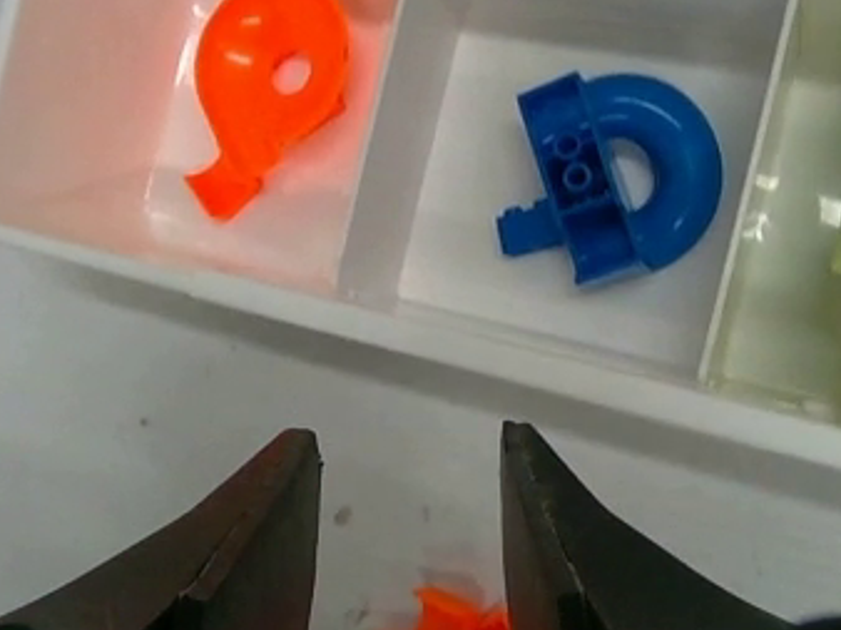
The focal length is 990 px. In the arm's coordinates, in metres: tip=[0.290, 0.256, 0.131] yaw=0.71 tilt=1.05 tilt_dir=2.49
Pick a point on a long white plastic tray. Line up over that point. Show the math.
Long white plastic tray: pixel (513, 359)
Where the gripper would land: (573, 450)
Offset right in the picture: about 0.004 m
Offset up in the picture: about 0.017 m
Picture right, in the arm's axes = (cos(yaw), sin(yaw)) = (cos(0.71), sin(0.71)) = (0.758, 0.652)
Picture up, in the arm's axes = (-sin(yaw), cos(yaw)) = (-0.652, 0.758)
Move = offset right * picture right + offset up * picture up = 0.004 * (0.758, 0.652) + 0.017 * (-0.652, 0.758) = (-0.008, 0.015) m
Goal = tip + move = (0.290, 0.256) + (-0.008, 0.015) = (0.282, 0.271) m
Distance to move = sqrt((-0.008)^2 + 0.015^2) = 0.017 m
Already lined up (within 0.02 m)? 0.017 < 0.02, so yes
